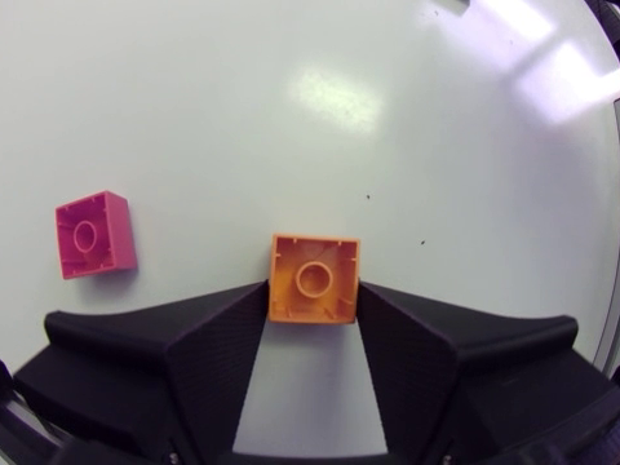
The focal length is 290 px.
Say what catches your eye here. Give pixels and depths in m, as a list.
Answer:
- small orange duplo brick (313, 274): 0.096 m

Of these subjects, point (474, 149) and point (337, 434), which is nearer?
point (337, 434)

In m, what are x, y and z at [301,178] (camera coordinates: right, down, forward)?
(-0.004, -0.024, 0.129)

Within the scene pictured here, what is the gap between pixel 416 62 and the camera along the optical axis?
5.58 inches

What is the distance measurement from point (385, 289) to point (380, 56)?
0.128m

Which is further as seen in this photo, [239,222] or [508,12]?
[508,12]

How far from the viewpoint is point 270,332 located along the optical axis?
0.400ft

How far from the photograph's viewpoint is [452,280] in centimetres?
13.3

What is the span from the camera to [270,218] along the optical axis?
126 mm

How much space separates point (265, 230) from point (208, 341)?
7.5 centimetres

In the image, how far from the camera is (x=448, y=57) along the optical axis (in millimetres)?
146

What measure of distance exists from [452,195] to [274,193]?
89 millimetres

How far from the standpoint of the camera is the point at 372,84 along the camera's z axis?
137 millimetres

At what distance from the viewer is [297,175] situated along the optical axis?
12.8 cm

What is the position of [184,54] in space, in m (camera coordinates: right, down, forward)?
(-0.068, -0.094, 0.126)

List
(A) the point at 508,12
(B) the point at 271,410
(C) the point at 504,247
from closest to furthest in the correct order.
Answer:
(B) the point at 271,410 < (C) the point at 504,247 < (A) the point at 508,12

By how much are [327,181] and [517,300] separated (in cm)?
13.1

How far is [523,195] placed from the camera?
0.472ft
